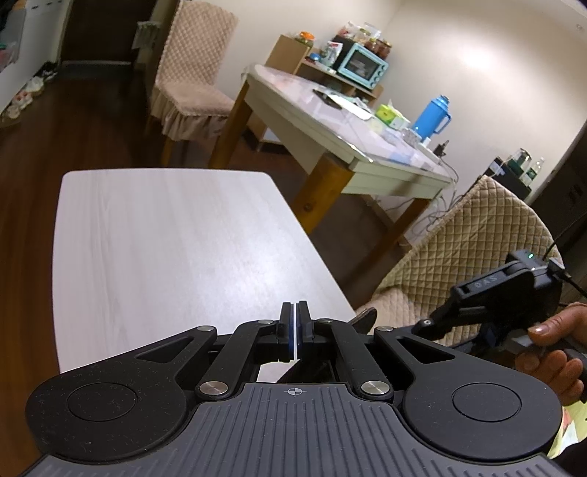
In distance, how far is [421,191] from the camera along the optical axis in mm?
1209

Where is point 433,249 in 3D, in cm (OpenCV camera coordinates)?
(46.6, 2.2, 84.6)

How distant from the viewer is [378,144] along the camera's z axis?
890 millimetres

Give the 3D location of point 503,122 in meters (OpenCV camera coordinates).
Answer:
(1.446, -0.841, 1.358)

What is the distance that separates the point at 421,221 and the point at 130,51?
3.380 metres

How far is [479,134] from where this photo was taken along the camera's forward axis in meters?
1.526

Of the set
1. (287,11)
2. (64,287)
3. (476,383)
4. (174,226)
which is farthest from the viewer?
(287,11)

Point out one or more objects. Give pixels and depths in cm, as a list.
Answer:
- quilted chair [466, 239]: 79.3 cm
- pale tabletop [165, 257]: 33.2 cm
- shoe [365, 316]: 14.3 cm

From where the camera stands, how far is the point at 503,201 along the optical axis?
694mm

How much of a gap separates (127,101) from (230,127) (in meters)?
1.390

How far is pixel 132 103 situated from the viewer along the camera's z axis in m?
1.752

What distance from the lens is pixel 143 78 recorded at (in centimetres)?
216.8

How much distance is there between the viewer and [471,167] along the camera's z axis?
1.616 meters

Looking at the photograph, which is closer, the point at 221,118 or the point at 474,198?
the point at 474,198

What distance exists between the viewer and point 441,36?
1.528 metres

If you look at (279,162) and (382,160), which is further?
(279,162)

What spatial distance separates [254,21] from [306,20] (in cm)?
43.5

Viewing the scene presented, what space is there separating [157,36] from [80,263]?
112.62 inches
